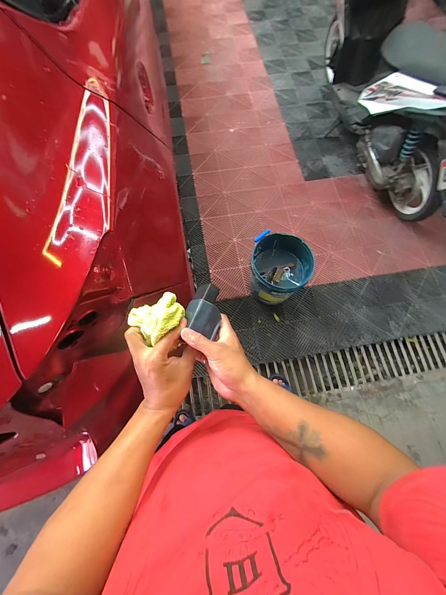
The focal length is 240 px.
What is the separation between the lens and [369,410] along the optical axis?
1.33m

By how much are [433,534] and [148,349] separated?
1.204 feet

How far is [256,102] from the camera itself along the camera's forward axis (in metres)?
2.10

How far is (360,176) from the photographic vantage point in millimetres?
1887

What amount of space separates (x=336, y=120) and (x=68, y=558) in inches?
103.21

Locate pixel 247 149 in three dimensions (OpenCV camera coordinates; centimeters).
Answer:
(19.5, -118.4, 194.1)

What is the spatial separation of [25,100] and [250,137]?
6.398ft

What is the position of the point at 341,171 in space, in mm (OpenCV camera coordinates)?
(927, -986, 1897)

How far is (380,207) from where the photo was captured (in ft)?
5.92

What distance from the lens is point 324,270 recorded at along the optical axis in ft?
5.19

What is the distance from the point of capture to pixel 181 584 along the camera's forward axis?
0.611ft

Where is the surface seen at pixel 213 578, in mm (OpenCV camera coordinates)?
(-7, 229, 198)

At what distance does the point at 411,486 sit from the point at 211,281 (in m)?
1.33

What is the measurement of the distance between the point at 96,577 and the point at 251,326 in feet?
4.03

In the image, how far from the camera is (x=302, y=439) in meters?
0.34

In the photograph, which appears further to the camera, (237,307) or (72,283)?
(237,307)

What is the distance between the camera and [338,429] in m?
0.34

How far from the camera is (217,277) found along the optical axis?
1.55 meters

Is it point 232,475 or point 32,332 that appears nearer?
point 232,475

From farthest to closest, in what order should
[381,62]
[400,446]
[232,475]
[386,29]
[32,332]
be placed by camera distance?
[386,29] → [381,62] → [400,446] → [32,332] → [232,475]

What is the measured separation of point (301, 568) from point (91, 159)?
0.76 m

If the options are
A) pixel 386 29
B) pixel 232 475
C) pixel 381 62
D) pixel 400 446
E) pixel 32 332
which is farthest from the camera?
pixel 386 29

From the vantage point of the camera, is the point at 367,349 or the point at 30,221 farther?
the point at 367,349
